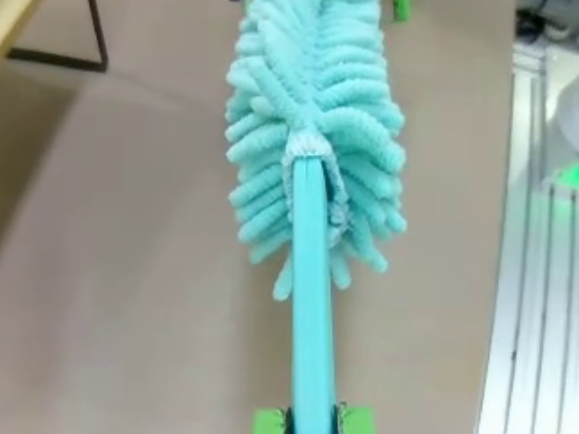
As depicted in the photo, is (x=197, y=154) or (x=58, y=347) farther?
(x=197, y=154)

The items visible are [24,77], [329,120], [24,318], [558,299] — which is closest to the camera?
[329,120]

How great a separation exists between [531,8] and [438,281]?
164.5 centimetres

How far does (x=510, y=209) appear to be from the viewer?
742mm

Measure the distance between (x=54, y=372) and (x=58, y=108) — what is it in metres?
0.258

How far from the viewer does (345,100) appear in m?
0.212

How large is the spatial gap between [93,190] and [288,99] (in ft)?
1.244

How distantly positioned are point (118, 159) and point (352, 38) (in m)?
0.376

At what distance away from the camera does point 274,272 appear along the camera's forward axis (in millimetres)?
521

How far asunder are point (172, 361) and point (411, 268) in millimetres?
209

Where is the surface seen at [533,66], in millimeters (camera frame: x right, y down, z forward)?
(347, -217, 867)

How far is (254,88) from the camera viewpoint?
0.718 ft

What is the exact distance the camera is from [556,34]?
193.7 cm

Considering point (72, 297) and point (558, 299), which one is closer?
point (72, 297)

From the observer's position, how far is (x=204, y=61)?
62.9 cm

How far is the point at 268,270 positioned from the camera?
521 mm

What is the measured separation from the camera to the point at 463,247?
54.6cm

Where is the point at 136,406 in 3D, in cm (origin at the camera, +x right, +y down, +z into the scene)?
(-11.3, 14.0, 45.9)

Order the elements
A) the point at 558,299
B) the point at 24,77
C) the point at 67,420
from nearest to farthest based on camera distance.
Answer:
the point at 67,420 < the point at 24,77 < the point at 558,299

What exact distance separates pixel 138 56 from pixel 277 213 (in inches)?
18.42

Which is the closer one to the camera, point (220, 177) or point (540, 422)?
point (220, 177)

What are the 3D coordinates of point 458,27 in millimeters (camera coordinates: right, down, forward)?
(187, -211, 686)

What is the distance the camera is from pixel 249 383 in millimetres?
474
